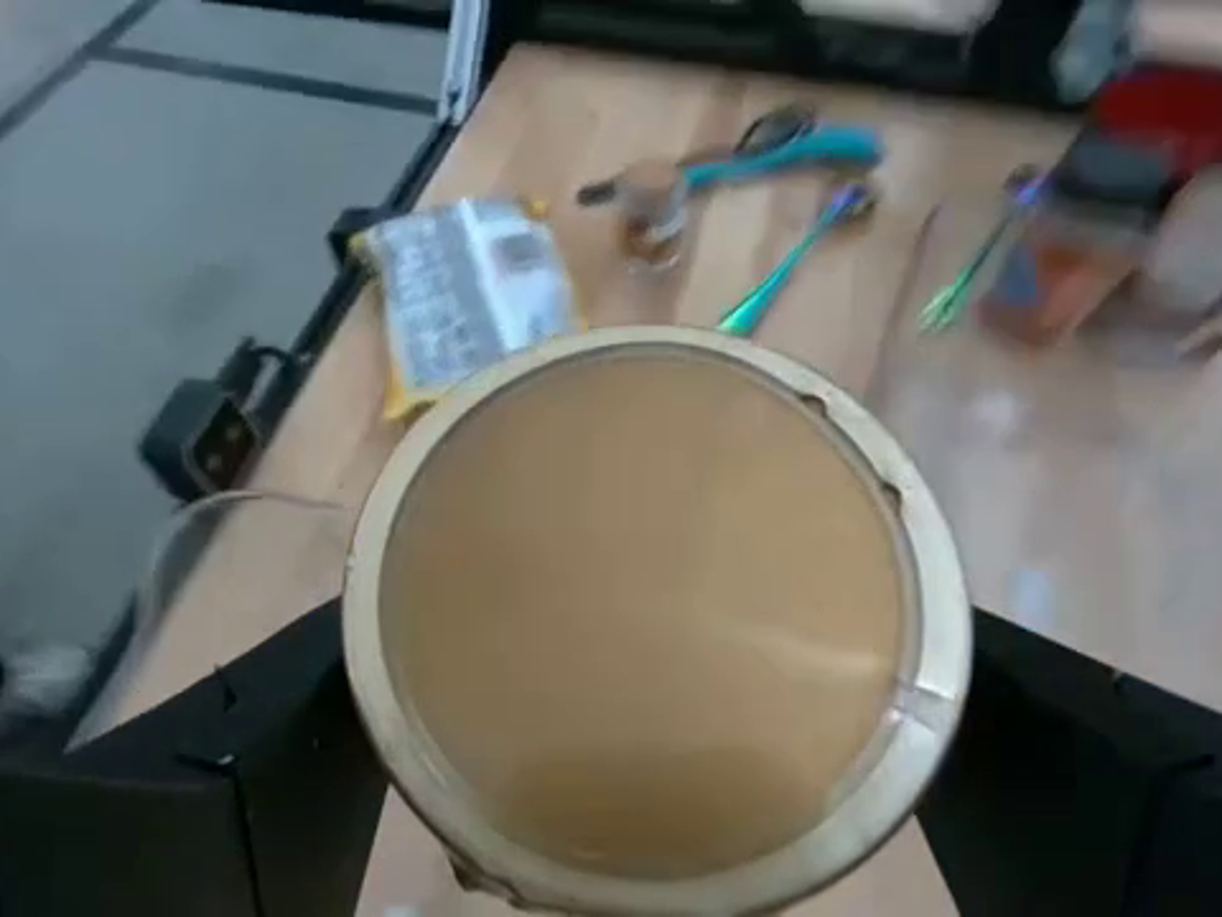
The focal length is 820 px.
gripper aperture needed for the lid face-on @ (x=645, y=576) in centimeters? Reply in plain English.

Best guess: 5.0 cm.

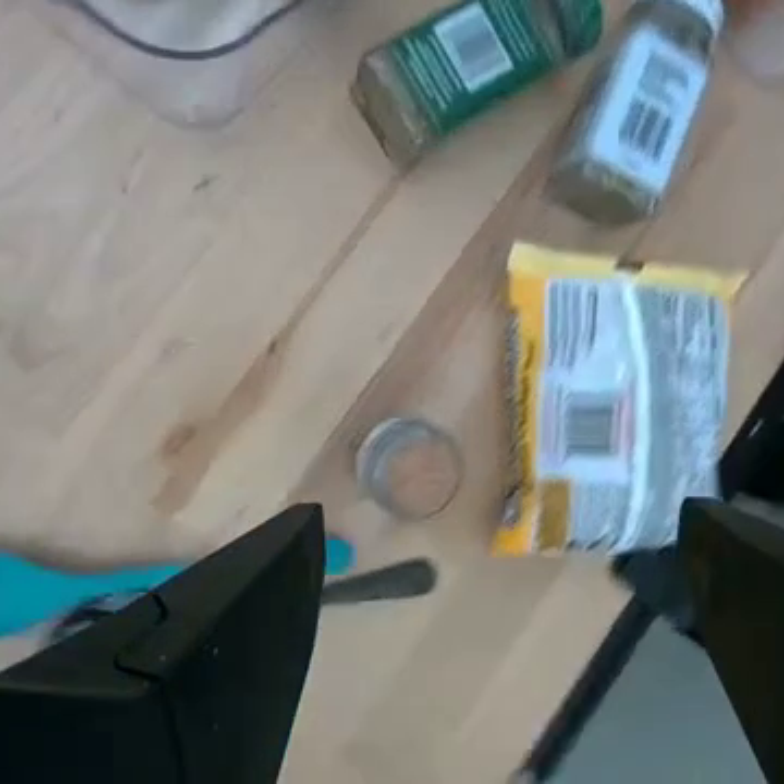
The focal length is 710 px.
gripper aperture needed for the yellow snack packet @ (x=617, y=327) in centimeters? Reply in plain English.

Best guess: 10.4 cm.

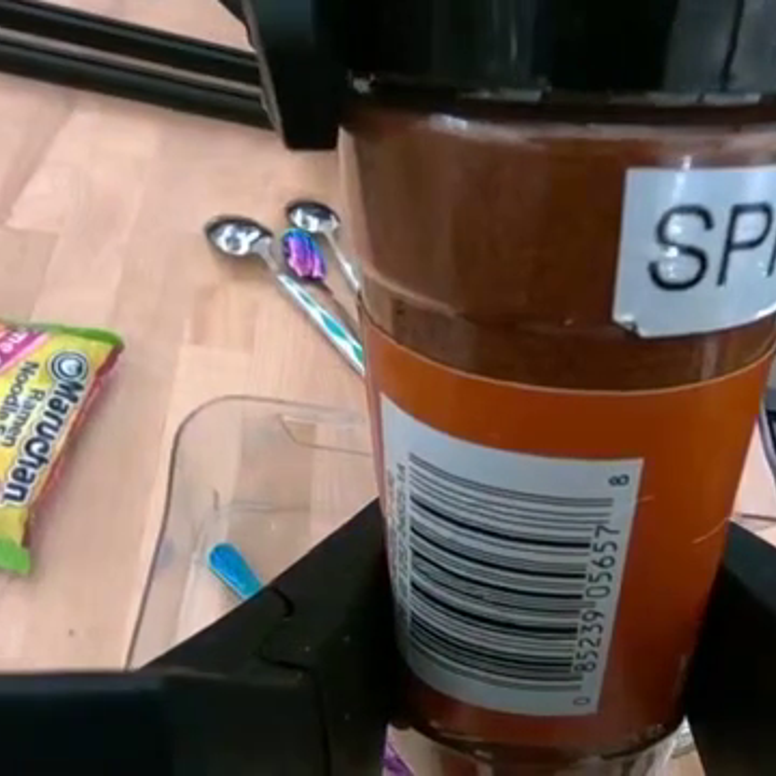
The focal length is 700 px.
gripper aperture needed for the barcode label @ (x=507, y=527) in centimeters? Reply in plain English.

Best guess: 2.4 cm.

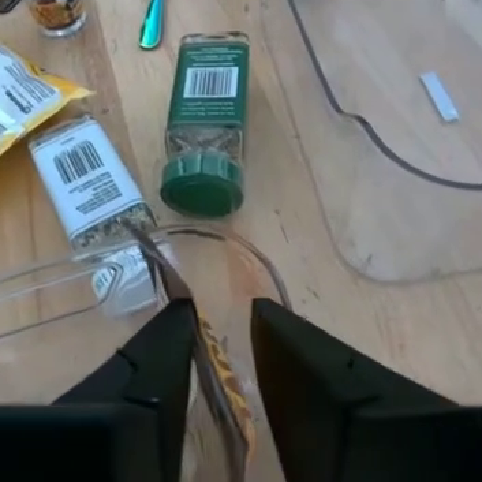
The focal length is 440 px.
gripper aperture needed for the dark-lidded spice jar @ (x=204, y=176) in centimeters? Reply in plain English.

Best guess: 4.0 cm.

